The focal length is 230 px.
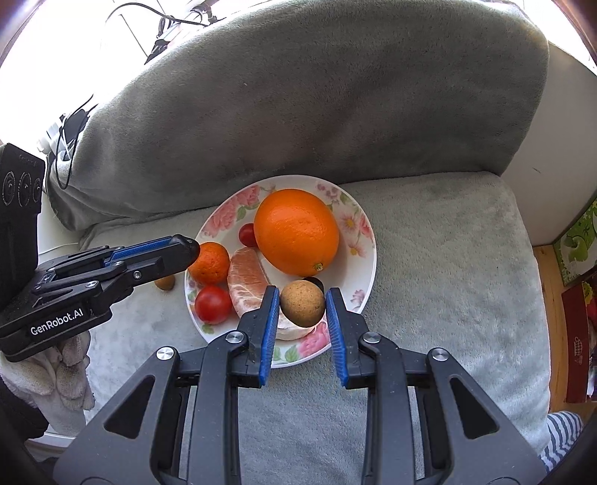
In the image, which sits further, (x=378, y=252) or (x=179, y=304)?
(x=179, y=304)

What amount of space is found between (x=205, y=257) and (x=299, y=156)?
0.423 ft

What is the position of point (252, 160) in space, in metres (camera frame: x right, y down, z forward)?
(-0.049, -0.077, 0.227)

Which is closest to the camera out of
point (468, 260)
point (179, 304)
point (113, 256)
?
point (113, 256)

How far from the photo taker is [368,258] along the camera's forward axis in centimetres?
16.7

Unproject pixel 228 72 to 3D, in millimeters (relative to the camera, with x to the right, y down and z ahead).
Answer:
(-53, -123, 135)

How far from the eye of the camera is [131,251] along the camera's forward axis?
0.125 m

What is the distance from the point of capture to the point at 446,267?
0.553 feet

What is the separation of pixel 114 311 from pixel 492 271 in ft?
1.580

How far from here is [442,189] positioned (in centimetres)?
20.3

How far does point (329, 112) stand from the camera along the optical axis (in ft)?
0.550

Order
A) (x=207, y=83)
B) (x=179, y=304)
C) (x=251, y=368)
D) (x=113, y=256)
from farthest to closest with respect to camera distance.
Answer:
(x=179, y=304), (x=207, y=83), (x=113, y=256), (x=251, y=368)

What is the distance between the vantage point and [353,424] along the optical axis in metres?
0.128

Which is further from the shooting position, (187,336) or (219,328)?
(187,336)

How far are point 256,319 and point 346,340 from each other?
0.038 meters

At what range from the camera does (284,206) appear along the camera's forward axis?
168mm

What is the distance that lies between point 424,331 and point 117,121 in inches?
13.33

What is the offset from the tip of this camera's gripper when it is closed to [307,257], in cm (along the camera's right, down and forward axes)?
(0.4, -2.1, 3.3)

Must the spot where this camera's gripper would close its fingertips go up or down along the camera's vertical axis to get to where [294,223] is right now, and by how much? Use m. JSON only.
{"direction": "up", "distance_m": 0.045}

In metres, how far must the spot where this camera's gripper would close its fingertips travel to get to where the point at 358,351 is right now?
0.060

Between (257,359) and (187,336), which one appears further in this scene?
(187,336)

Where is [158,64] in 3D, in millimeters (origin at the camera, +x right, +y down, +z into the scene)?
(-118, -142, 124)

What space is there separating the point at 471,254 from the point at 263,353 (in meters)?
0.192

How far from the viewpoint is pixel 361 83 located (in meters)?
0.139

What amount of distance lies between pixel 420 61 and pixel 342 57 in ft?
0.187

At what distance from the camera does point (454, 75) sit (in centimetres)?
11.0

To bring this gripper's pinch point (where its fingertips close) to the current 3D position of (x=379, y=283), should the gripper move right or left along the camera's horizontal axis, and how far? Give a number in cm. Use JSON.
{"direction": "right", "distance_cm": 6.6}
